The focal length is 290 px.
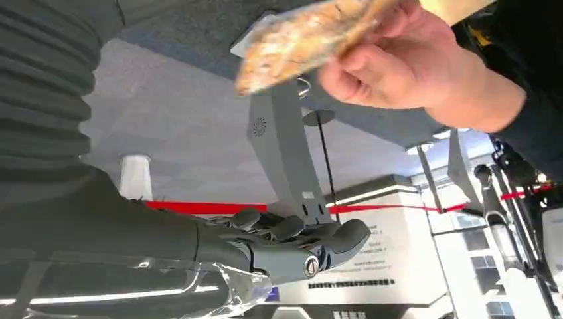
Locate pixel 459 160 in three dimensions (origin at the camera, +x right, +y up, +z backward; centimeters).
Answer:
(184.0, 1.1, -296.6)

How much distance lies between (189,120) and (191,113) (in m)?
0.113

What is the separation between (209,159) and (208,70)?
1498mm

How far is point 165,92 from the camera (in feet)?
6.181

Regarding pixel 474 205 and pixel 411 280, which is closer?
pixel 474 205

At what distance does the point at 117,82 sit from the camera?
172.3 cm

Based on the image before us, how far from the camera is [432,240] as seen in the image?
194.31 inches

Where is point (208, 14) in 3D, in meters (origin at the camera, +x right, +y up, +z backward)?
(-0.350, 0.696, -1.351)

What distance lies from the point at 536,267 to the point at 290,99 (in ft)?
4.973

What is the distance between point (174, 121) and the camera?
2.253 meters

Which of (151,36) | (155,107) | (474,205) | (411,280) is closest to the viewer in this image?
(151,36)

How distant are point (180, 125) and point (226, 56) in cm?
90.0

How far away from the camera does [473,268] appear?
14.750ft

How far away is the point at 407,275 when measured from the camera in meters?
4.556

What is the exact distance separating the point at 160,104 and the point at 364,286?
14.978 feet

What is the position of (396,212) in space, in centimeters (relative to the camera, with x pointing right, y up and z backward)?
(192.4, -85.8, -484.0)

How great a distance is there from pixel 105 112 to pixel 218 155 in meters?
1.209

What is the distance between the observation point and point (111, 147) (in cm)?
249.7

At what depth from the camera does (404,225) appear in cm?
471.3

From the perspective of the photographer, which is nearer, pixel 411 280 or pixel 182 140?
pixel 182 140

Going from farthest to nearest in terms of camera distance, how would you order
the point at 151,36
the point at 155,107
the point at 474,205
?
the point at 474,205 → the point at 155,107 → the point at 151,36

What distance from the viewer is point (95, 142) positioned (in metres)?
2.396
